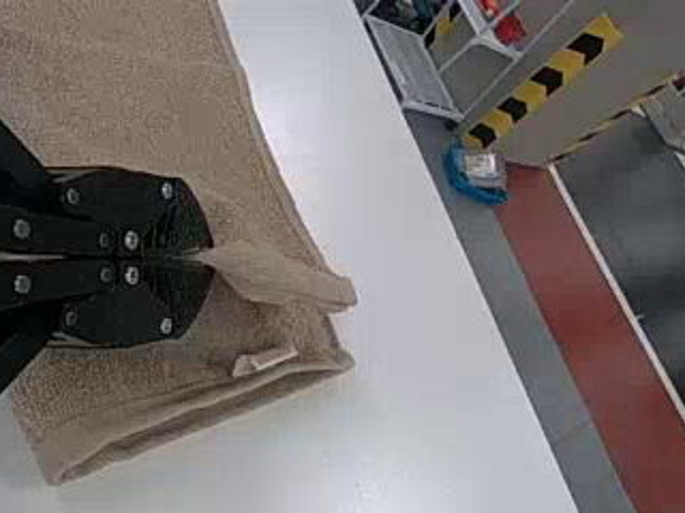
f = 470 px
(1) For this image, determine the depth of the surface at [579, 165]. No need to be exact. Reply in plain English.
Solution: Roughly 318 cm.
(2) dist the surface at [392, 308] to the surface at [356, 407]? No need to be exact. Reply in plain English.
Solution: About 8 cm.
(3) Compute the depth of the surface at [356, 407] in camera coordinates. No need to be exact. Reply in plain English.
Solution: Roughly 29 cm from the viewpoint.
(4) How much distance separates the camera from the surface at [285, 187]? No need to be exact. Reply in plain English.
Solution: Depth: 33 cm.
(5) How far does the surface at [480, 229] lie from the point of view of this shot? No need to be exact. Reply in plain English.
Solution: I'd estimate 203 cm.
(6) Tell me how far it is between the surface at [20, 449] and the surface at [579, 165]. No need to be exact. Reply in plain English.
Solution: My estimate is 356 cm.
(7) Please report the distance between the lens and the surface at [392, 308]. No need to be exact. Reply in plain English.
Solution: That's 34 cm.
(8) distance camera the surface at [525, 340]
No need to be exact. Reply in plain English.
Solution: Depth: 182 cm.
